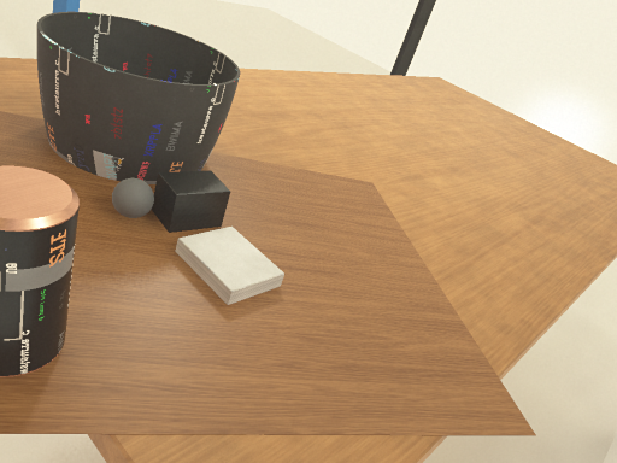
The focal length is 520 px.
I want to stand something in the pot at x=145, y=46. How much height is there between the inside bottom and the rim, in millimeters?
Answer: Approximately 122 mm.
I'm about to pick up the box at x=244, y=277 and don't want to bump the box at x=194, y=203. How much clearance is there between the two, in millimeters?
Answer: Approximately 22 mm.
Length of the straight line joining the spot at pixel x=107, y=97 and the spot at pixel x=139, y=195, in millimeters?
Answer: Approximately 103 mm.
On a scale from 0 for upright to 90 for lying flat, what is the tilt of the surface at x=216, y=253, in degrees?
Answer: Approximately 90 deg.
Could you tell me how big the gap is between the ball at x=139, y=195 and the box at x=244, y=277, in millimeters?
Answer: Approximately 50 mm.
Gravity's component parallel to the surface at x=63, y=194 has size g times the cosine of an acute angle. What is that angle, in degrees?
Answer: Approximately 90 deg.
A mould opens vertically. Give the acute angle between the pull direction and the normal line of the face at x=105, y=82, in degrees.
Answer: Approximately 88 deg.
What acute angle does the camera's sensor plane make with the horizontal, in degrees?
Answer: Approximately 61 deg.
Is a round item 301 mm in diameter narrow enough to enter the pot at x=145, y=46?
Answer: No.
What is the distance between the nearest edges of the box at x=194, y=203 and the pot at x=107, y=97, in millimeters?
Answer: Approximately 39 mm.
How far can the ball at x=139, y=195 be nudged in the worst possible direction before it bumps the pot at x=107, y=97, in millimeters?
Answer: Approximately 40 mm.
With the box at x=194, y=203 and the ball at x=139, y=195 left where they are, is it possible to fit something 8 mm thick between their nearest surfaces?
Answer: No.
